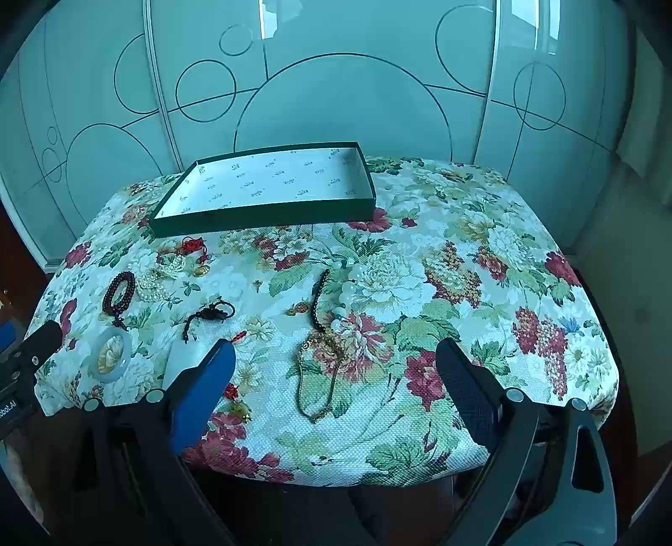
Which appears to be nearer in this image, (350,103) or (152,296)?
(152,296)

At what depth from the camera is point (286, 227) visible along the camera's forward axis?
0.331 m

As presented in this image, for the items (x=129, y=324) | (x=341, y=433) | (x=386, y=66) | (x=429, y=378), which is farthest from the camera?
(x=386, y=66)

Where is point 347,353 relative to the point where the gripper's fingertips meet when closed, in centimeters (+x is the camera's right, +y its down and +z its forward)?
(0.9, 3.4, 8.4)

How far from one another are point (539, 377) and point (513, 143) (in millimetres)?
598

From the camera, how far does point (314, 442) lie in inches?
6.35

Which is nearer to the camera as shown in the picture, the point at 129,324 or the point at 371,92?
the point at 129,324

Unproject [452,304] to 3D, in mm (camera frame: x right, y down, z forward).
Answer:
(118, 34, 243)

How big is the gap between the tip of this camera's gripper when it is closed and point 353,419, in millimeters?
90

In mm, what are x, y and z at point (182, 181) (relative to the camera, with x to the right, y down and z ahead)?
(-284, -166, 397)

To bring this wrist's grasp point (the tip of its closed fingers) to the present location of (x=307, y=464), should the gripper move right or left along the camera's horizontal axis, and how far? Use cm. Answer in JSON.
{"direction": "left", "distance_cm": 2.2}

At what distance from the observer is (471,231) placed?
0.323 metres

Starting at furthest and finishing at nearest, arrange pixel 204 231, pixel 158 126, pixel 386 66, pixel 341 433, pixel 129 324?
pixel 158 126 → pixel 386 66 → pixel 204 231 → pixel 129 324 → pixel 341 433

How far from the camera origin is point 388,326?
23.0cm

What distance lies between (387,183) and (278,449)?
15.47 inches

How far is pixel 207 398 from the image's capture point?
7.9cm

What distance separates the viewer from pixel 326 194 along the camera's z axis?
0.379m

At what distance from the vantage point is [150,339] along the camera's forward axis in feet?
0.711

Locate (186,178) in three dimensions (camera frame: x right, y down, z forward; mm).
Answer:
(-284, -175, 409)

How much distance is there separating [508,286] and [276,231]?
0.977ft

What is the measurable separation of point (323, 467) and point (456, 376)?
0.434ft

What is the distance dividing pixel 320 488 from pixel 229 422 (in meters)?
0.091

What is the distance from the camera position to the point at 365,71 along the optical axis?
1.274ft

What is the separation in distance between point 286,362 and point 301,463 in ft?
0.287

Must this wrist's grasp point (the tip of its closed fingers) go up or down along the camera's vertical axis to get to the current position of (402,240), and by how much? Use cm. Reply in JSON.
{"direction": "up", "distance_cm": 7.4}

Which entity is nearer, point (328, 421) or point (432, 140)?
point (328, 421)

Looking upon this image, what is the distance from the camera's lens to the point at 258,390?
190 millimetres
